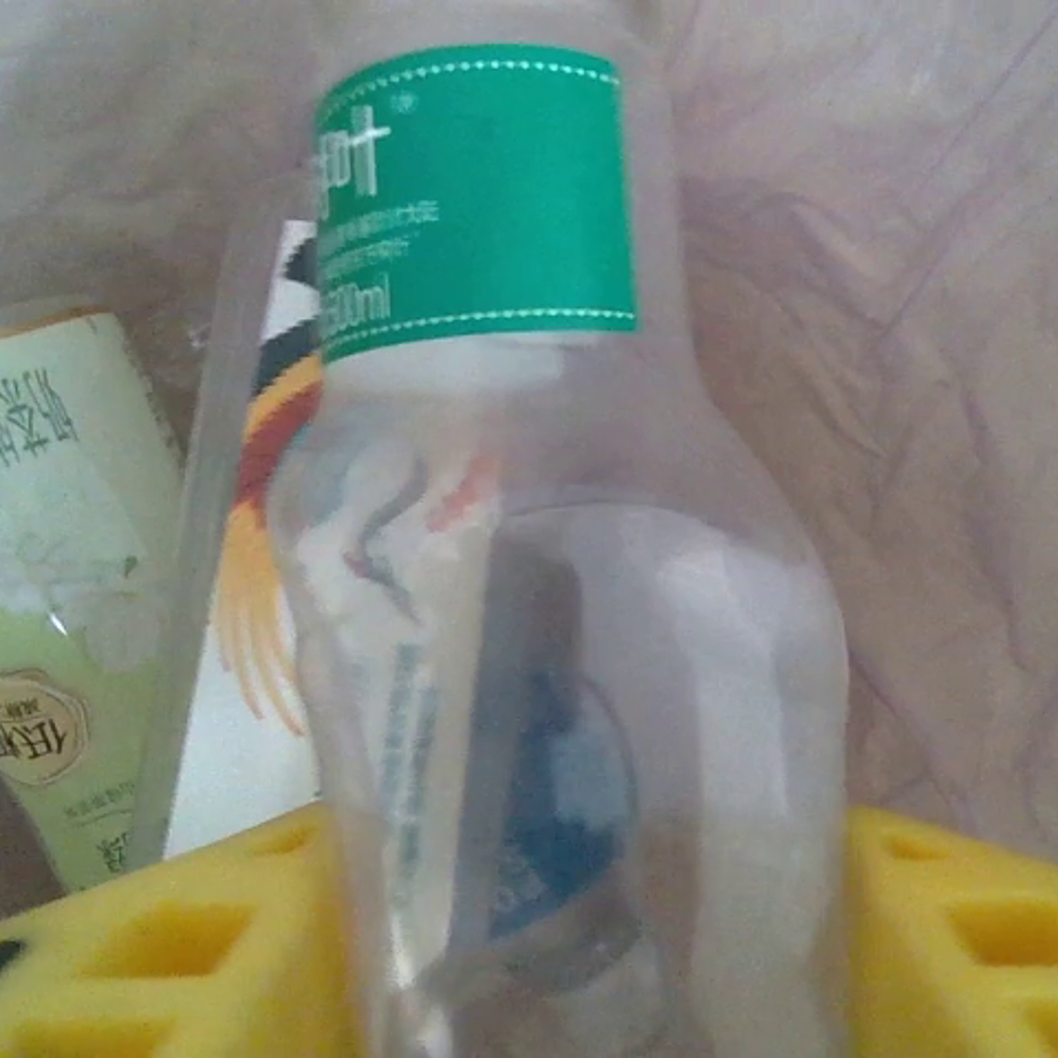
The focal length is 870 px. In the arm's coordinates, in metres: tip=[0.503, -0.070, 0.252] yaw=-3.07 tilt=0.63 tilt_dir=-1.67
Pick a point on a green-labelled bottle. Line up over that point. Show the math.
Green-labelled bottle: at (576, 662)
Going straight down, the gripper lands at: (598, 855)
Offset right in the picture ≈ -0.005 m
Offset up in the picture ≈ 0.020 m
Picture right, in the arm's axes = (cos(yaw), sin(yaw)) = (cos(-3.07), sin(-3.07)) = (-0.997, -0.072)
Picture up, in the arm's axes = (-sin(yaw), cos(yaw)) = (0.072, -0.997)
Move = offset right × picture right + offset up × picture up = -0.005 × (-0.997, -0.072) + 0.020 × (0.072, -0.997) = (0.006, -0.020) m
Target = tip + move = (0.503, -0.070) + (0.006, -0.020) = (0.509, -0.090) m
Length of the move = √(0.006² + (-0.020)²) = 0.021 m
Already lined up (within 0.02 m)? 0.021 ≥ 0.02, so no
